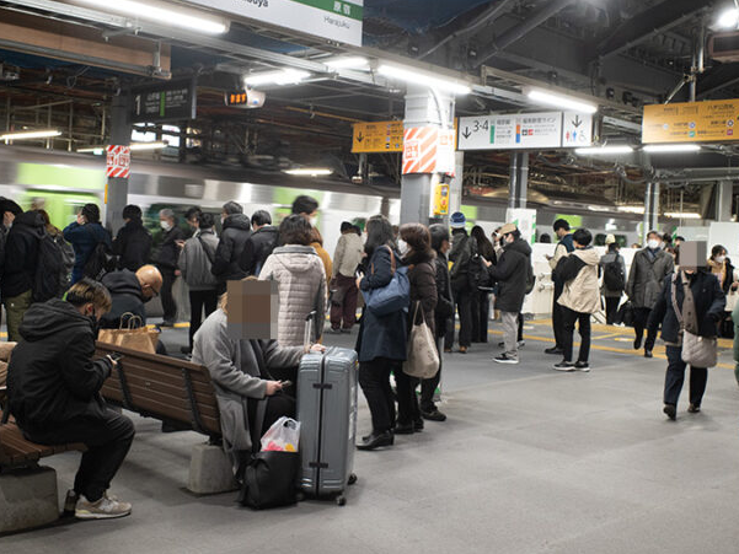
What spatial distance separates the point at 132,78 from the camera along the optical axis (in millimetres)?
12660

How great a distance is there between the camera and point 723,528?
4.55m

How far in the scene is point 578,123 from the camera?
12.8m

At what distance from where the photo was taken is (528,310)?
16034mm

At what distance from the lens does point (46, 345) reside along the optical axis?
3.77m

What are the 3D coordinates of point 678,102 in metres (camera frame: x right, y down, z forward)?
(5.95, -3.38, 15.13)

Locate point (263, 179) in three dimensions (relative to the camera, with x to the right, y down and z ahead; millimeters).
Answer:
(-1978, -1821, 14538)

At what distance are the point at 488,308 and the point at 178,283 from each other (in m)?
5.10

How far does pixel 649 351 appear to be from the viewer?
1148 centimetres

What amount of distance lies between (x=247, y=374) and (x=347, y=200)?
11875mm

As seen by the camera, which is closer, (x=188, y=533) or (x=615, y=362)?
(x=188, y=533)

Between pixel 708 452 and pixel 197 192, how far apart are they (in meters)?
9.65

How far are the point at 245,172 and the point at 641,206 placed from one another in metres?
25.6

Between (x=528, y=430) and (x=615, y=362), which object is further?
(x=615, y=362)

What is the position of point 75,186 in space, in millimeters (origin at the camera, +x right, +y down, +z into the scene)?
(-4615, -1431, 12143)

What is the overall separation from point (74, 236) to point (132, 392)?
500 centimetres

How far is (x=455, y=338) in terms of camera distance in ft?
40.9

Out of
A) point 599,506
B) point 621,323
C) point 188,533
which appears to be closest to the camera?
point 188,533

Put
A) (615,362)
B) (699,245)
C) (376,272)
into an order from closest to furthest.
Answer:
(376,272), (699,245), (615,362)

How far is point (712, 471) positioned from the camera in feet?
18.8

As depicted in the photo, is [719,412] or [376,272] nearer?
[376,272]

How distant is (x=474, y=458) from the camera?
5.76 m

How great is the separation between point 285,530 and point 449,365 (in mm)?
5824
